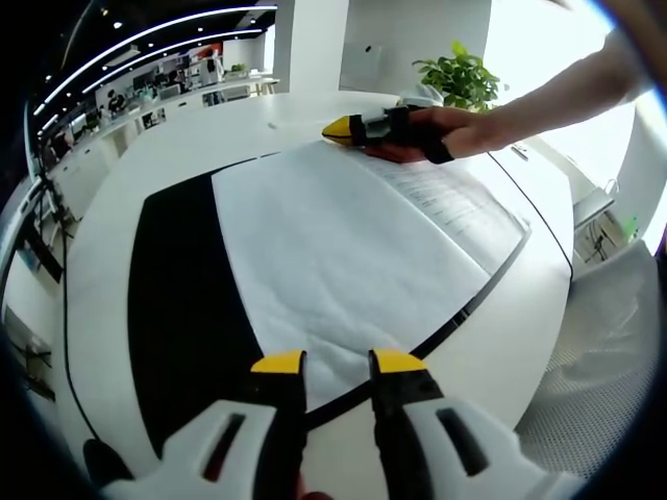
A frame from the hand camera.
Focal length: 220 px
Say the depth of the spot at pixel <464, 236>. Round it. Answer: Approx. 0.20 metres
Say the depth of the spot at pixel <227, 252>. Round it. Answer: Approx. 0.17 metres
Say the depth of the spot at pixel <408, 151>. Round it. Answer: Approx. 0.27 metres
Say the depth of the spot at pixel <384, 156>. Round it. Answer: Approx. 0.29 metres
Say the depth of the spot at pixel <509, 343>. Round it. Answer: Approx. 0.13 metres
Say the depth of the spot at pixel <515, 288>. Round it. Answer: Approx. 0.17 metres
